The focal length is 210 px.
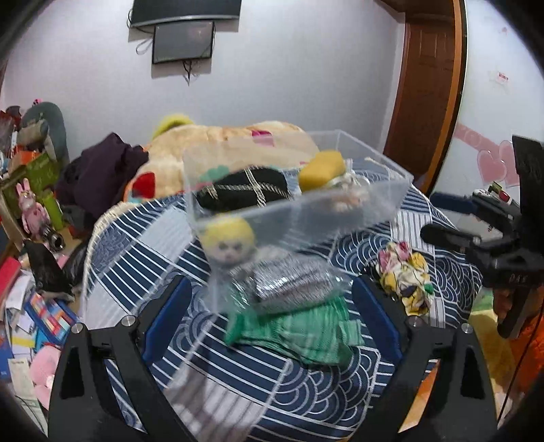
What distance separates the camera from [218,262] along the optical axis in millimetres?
190

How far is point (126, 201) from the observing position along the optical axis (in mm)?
479

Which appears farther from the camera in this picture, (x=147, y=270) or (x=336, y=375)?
(x=147, y=270)

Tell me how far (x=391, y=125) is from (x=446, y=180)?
4.108ft

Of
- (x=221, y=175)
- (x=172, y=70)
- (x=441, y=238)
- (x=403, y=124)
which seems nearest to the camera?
(x=441, y=238)

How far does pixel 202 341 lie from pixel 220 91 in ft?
5.023

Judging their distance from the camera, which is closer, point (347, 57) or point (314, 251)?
point (314, 251)

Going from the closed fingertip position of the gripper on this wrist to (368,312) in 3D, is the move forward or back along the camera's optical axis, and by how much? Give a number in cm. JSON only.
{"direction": "back", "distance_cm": 4.5}

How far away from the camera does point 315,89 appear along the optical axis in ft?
4.908

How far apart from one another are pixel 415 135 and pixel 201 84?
2024mm

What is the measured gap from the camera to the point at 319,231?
8.42 inches

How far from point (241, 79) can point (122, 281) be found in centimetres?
151.9

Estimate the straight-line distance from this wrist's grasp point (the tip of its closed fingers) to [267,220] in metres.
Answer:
0.054

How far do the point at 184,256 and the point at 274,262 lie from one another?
11.1 cm

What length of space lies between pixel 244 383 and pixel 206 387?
0.031 m

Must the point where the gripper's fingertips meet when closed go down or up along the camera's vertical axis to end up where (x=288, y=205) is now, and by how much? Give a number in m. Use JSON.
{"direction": "up", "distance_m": 0.046}

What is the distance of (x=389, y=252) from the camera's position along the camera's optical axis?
0.619 ft

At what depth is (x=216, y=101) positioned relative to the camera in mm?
1289

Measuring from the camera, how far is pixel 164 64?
960 millimetres

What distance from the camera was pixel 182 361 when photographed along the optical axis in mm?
131

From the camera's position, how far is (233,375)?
0.128 metres

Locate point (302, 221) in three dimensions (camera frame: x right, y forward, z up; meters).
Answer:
(0.028, 0.191, -0.001)

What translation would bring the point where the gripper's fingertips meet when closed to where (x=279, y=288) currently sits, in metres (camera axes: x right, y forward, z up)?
(0.006, 0.011, -0.013)

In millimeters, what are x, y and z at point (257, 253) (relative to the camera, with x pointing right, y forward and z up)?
(-14, 199, -32)

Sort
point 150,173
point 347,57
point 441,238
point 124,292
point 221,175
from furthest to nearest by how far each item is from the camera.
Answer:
point 347,57
point 150,173
point 221,175
point 124,292
point 441,238

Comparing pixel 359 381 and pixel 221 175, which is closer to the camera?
pixel 359 381

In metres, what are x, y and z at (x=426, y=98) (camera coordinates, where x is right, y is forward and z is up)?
(1.520, 1.376, 1.194)
